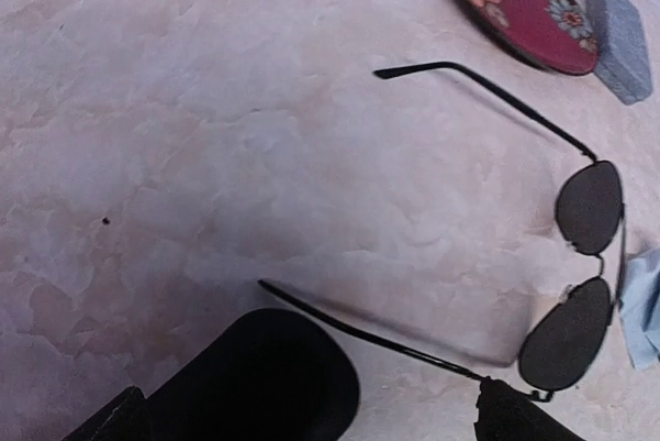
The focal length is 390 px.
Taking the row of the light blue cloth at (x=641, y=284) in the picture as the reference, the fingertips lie below it.
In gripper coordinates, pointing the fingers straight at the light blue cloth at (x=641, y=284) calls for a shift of 241 millimeters to the right and 47 millimeters down.
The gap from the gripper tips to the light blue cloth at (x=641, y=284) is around 265 millimeters.
